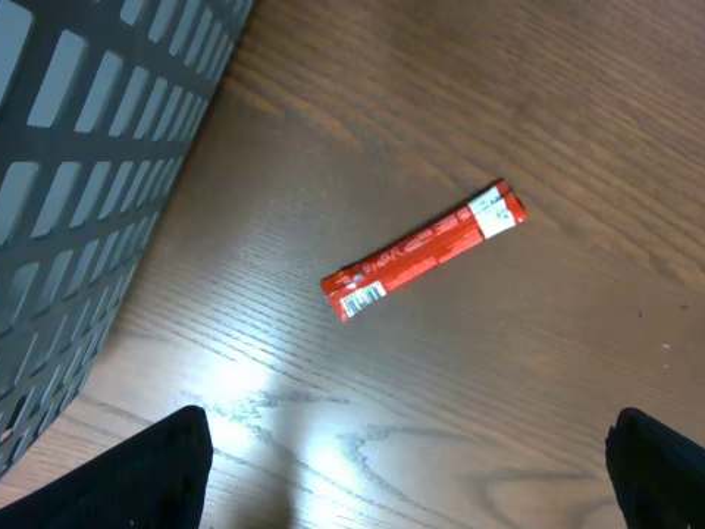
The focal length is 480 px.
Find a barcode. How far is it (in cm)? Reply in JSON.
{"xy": [370, 293], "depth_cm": 35.6}
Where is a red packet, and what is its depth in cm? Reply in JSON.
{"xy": [492, 212], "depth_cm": 35.3}
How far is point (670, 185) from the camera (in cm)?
37.4
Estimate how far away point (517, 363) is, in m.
0.386
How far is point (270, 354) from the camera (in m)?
0.363
